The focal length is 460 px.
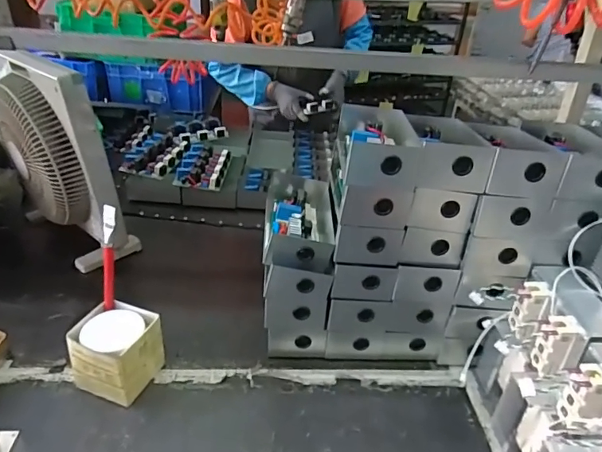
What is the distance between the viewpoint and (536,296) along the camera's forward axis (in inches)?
28.19

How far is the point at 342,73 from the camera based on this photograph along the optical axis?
1693 mm

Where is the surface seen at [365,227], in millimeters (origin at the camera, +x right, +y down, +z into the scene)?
(101, 3, 731)

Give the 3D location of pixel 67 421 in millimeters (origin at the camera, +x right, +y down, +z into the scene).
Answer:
(-356, 298, 709)

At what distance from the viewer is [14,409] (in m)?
0.724

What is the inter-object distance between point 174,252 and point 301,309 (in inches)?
18.75

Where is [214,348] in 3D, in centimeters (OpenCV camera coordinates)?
(-15.9, 22.6, 85.6)

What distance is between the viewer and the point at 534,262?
0.772 metres

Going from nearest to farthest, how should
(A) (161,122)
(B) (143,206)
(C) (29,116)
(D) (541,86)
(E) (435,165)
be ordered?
(E) (435,165) → (C) (29,116) → (B) (143,206) → (A) (161,122) → (D) (541,86)

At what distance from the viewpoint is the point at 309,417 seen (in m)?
0.745

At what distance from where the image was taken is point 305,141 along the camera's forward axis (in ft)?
5.652

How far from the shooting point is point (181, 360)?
826 millimetres

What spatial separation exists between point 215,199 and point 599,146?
2.965 feet

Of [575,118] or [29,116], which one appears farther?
[575,118]

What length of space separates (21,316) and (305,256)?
22.45 inches

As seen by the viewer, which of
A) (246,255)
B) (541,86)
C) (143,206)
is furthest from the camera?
(541,86)

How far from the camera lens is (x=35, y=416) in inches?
28.00

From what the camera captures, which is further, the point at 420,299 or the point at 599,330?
the point at 420,299

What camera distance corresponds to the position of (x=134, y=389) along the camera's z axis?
0.741m

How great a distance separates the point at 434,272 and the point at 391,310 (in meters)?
0.099

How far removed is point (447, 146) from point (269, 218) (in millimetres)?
348

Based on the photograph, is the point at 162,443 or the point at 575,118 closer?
the point at 162,443

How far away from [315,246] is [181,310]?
33.4 cm
